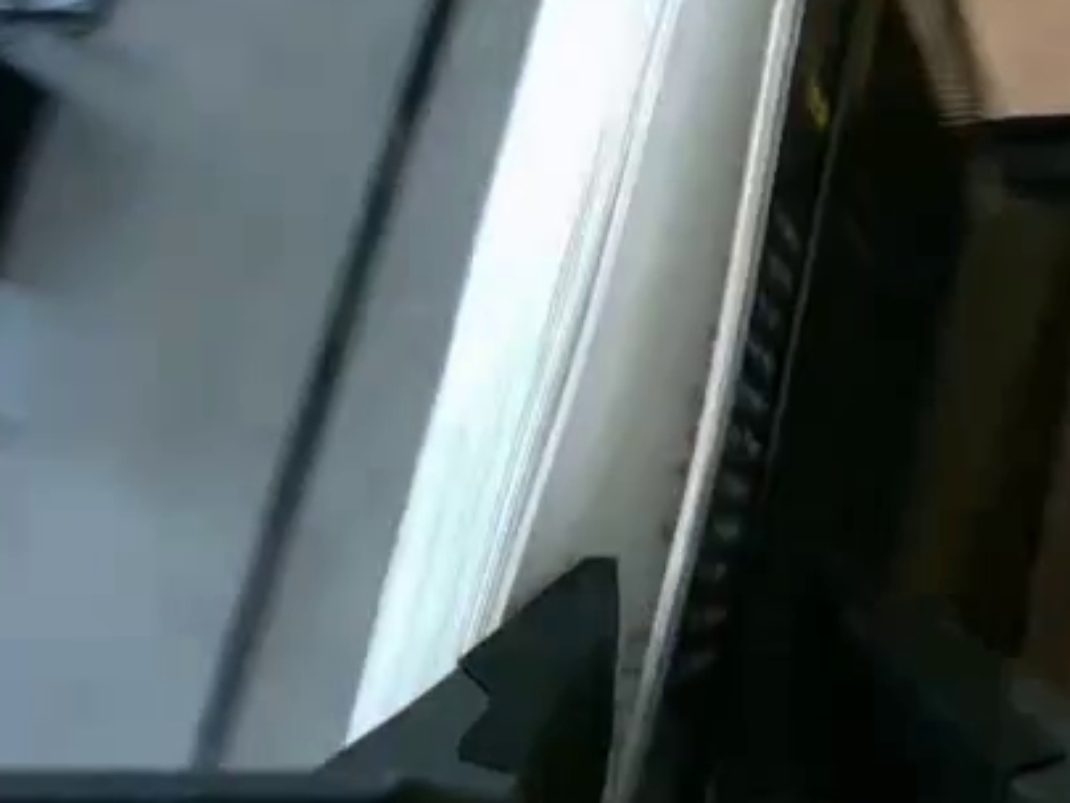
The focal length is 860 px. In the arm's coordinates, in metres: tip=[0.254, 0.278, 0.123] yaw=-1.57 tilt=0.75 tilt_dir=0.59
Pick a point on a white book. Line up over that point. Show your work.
White book: pixel (571, 357)
Spot straight below the gripper: (720, 598)
Error right in the image ≈ -0.009 m
Error up in the image ≈ 0.028 m
Image right, in the arm's axes = (cos(yaw), sin(yaw)) = (cos(-1.57), sin(-1.57)) = (0.001, -1.000)
Image up, in the arm's axes = (-sin(yaw), cos(yaw)) = (1.000, 0.001)
Move = error right * image right + error up * image up = -0.009 * (0.001, -1.000) + 0.028 * (1.000, 0.001) = (0.028, 0.009) m
Goal = tip + move = (0.254, 0.278) + (0.028, 0.009) = (0.282, 0.287) m
Distance to move = sqrt(0.028^2 + 0.009^2) = 0.029 m
Lined up before moving (within 0.02 m)? 0.029 >= 0.02, so no
